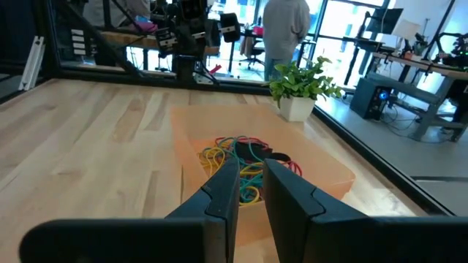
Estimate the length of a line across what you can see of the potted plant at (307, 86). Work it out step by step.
Physical size ≈ 14.1 cm
Edges: (274, 98), (332, 78)
Size in pixels = √((332 - 274)² + (98 - 78)²) = 61 px
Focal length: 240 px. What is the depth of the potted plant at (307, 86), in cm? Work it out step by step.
Distance from the camera = focal length · physical size / size in pixels = 240 · 14.1 / 61 = 55.5 cm
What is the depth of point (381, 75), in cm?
343.3
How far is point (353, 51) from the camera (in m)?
3.68
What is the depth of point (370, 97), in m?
3.17
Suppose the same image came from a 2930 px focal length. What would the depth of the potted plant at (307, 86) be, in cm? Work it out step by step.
Distance from the camera = focal length · physical size / size in pixels = 2930 · 14.1 / 61 = 677.3 cm
